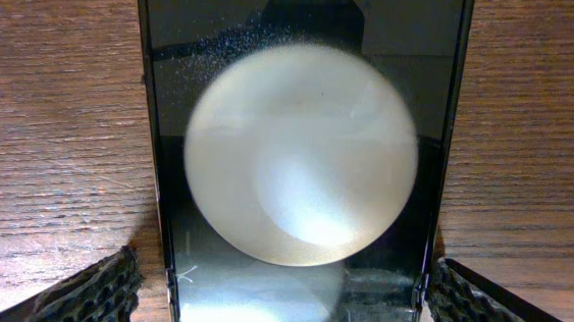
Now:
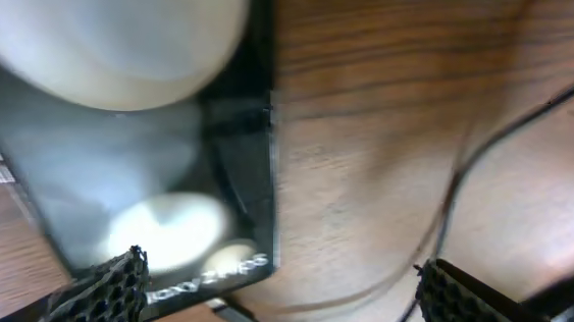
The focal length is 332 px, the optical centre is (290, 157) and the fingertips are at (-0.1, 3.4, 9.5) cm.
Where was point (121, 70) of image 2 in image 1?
[284, 230]
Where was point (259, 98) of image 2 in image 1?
[409, 277]
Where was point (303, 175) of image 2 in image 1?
out of view
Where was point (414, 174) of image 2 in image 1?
out of view
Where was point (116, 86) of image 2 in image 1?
[276, 242]
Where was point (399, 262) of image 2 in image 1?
out of view
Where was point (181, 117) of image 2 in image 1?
[323, 279]
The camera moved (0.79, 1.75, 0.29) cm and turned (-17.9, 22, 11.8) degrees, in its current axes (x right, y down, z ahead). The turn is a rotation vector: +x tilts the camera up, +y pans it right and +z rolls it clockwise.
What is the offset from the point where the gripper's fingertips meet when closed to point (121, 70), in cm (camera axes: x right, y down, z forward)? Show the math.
Same point in image 1: (284, 230)
Lens distortion: small
Without the rotation = (284, 230) rotated by (17.9, -22, -11.8) degrees = (156, 140)
Parallax in y = 140 - 70 = 70 px
Pixels from centre = 140 - 157 = -17 px
Depth = (focal length × move down - pixels from centre × move ahead) / parallax = (332 × 1.75 - (-17) × 0.29) / 70 = (581 - (-4.93)) / 70 = 585.93 / 70 = 8.4 cm
Right of the camera = (x - centre x) × depth / focal length = (121 - 290) × 8.4 / 332 = -4.3 cm
Down from the camera = (y - centre y) × depth / focal length = (70 - 157) × 8.4 / 332 = -2.2 cm
From the fingertips = (right, down, depth) - fingertips = (-4.3, -2.2, 8.4) - (-0.1, 3.4, 9.5) = (-4.2, -5.6, -1.1) cm
Between the fingers? no
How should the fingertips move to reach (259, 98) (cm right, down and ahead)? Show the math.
Same point in image 1: (409, 277)
Lens distortion: small
Without the rotation = (409, 277) rotated by (17.9, -22, -11.8) degrees = (283, 153)
Parallax in y = 153 - 98 = 55 px
Pixels from centre = 153 - 157 = -4 px
Depth = (focal length × move down - pixels from centre × move ahead) / parallax = (332 × 1.75 - (-4) × 0.29) / 55 = (581 - (-1.16)) / 55 = 582.16 / 55 = 10.6 cm
Right of the camera = (x - centre x) × depth / focal length = (259 - 290) × 10.6 / 332 = -1.0 cm
Down from the camera = (y - centre y) × depth / focal length = (98 - 157) × 10.6 / 332 = -1.9 cm
From the fingertips = (right, down, depth) - fingertips = (-1.0, -1.9, 10.6) - (-0.1, 3.4, 9.5) = (-0.9, -5.3, 1.1) cm
Between the fingers? no
